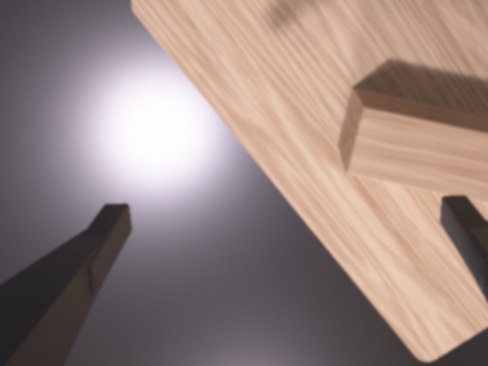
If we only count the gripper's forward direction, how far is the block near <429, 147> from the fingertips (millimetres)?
84
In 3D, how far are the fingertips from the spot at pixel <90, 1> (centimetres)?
17.1
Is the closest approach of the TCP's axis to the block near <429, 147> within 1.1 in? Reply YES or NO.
NO
